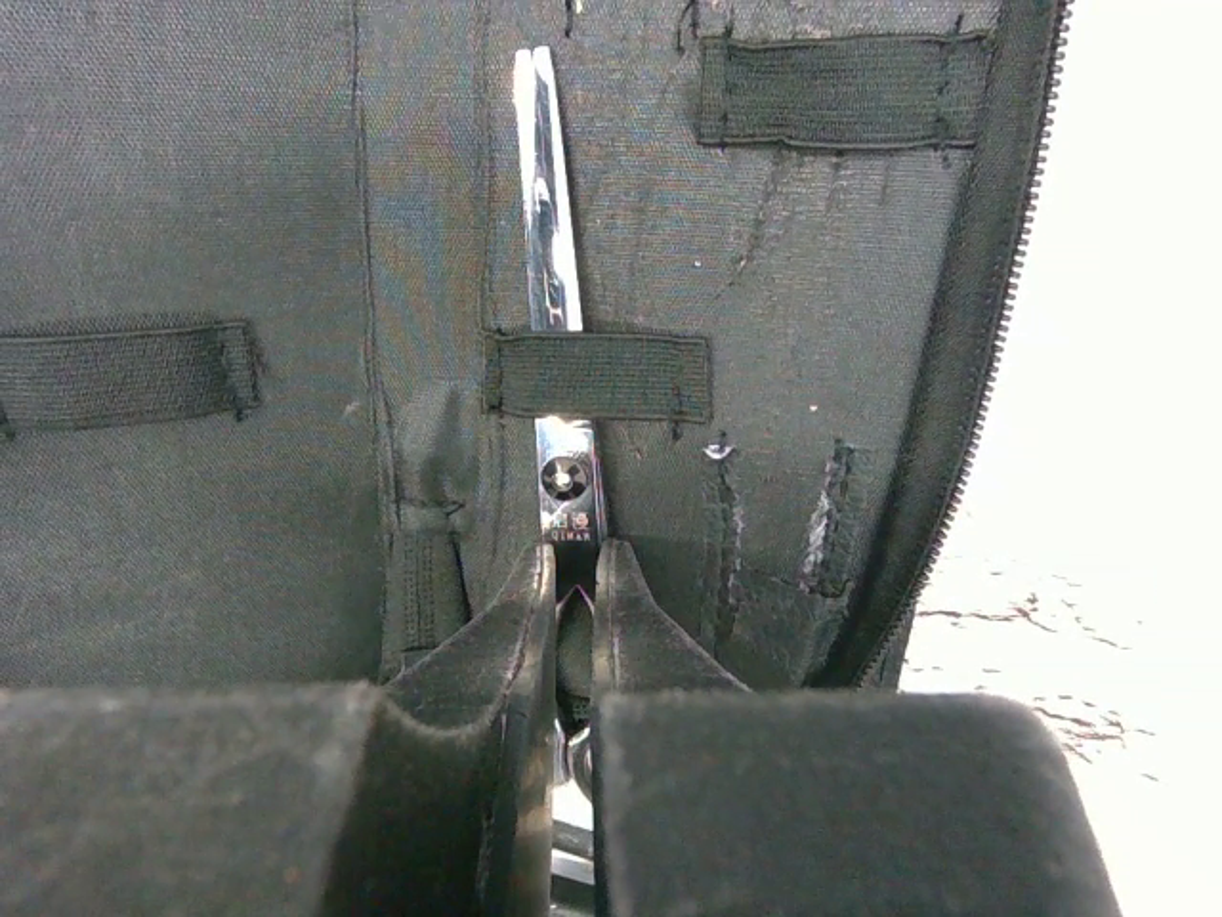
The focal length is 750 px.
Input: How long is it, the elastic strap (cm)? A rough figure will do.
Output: 4 cm
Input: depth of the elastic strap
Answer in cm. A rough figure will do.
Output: 14 cm
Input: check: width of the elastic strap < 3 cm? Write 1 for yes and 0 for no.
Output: 1
